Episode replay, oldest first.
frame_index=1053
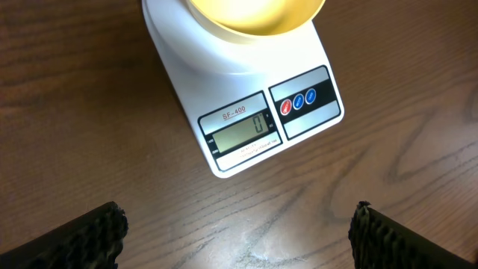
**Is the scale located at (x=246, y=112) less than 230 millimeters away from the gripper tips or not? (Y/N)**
Y

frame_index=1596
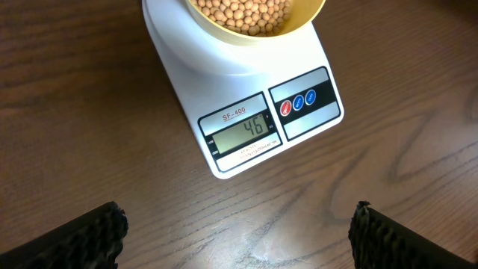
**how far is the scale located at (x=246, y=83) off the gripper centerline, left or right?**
Right 5 millimeters

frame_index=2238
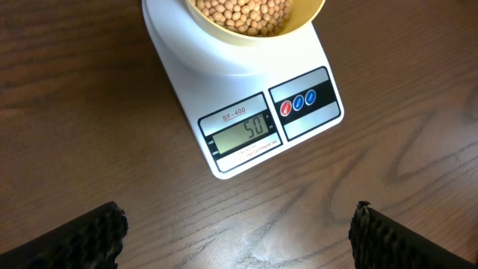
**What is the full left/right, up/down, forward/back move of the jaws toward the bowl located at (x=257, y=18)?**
Right 13 millimeters; up 71 millimeters; forward 147 millimeters

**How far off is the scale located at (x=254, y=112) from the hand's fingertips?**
144 millimeters

